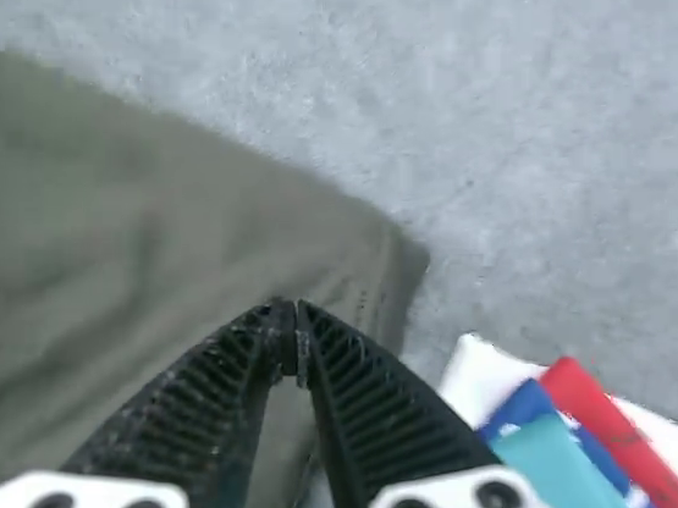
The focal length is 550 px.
pixel (565, 410) z-depth (centimetres): 20.9
pixel (231, 15) depth value (centimetres): 21.2
larger camera distance pixel (623, 219) or pixel (48, 15): pixel (623, 219)
real distance pixel (623, 219) to pixel (565, 410) (centimetres): 8.9
